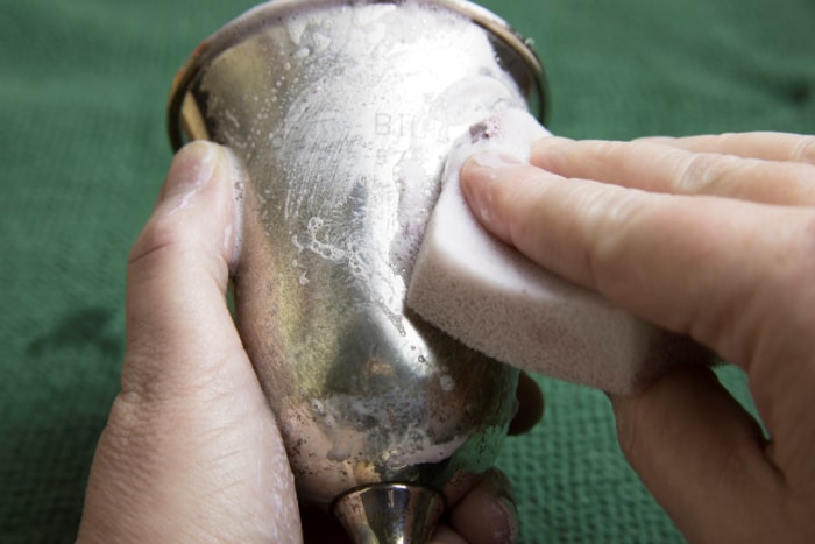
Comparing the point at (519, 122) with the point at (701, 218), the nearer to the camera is the point at (701, 218).
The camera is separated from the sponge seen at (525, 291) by 234 mm.
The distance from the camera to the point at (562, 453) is 350 mm.
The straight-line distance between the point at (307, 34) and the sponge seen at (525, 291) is 97 mm.
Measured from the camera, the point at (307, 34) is 285 mm away.
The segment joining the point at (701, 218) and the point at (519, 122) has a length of 78 mm.
